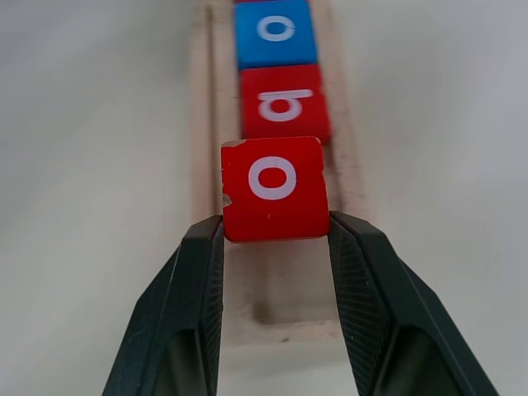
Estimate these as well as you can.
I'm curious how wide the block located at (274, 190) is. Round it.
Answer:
0.03 m
